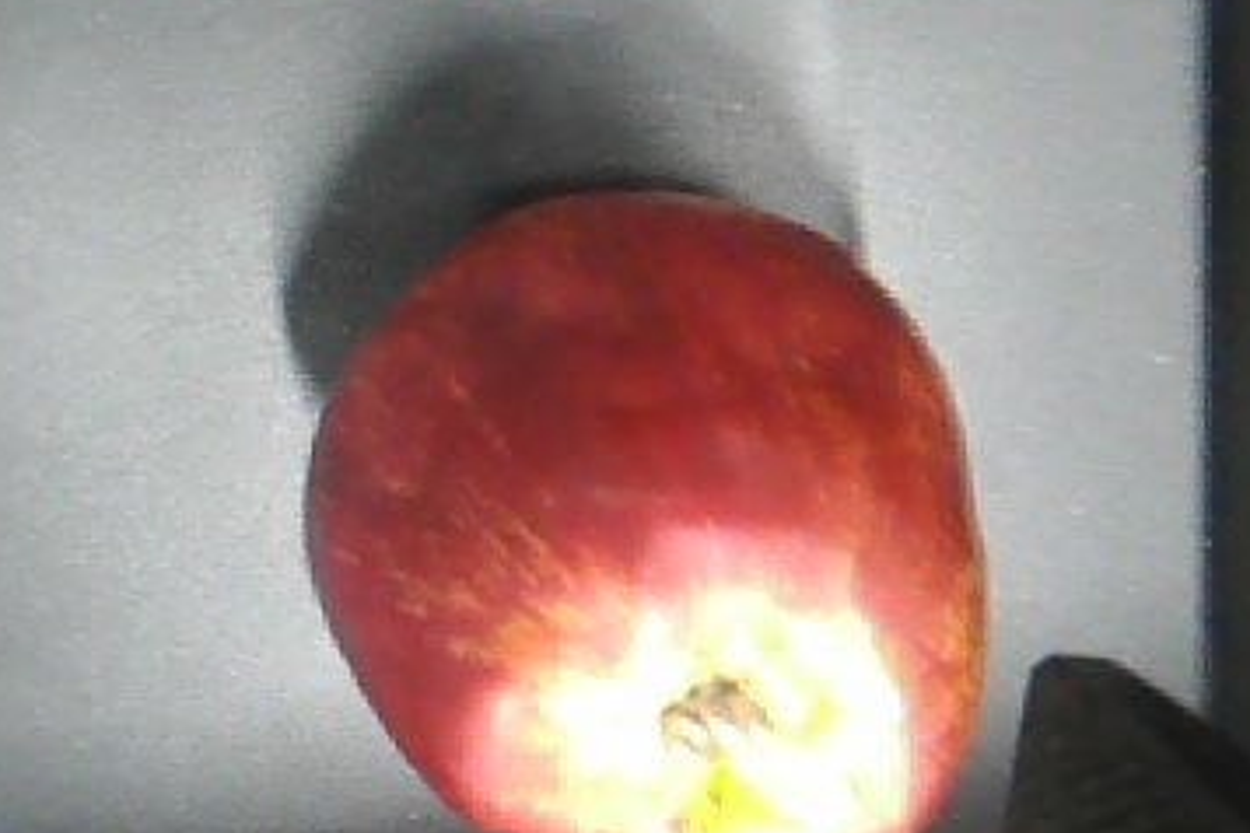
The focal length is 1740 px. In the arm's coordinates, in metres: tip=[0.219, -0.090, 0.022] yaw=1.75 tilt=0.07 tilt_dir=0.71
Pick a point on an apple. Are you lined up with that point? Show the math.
Apple: pixel (642, 502)
Spot straight below the gripper: (468, 420)
Gap right in the image ≈ 0.016 m
Gap up in the image ≈ -0.002 m
Image right, in the arm's axes = (cos(yaw), sin(yaw)) = (cos(1.75), sin(1.75)) = (-0.178, 0.984)
Image up, in the arm's axes = (-sin(yaw), cos(yaw)) = (-0.984, -0.178)
Move = gap right × image right + gap up × image up = 0.016 × (-0.178, 0.984) + (-0.002) × (-0.984, -0.178) = (-0.001, 0.016) m
Goal = tip + move = (0.219, -0.090) + (-0.001, 0.016) = (0.218, -0.074) m
Length of the move = √((-0.001)² + 0.016²) = 0.016 m
Lined up (within 0.02 m)? 0.016 < 0.02, so yes
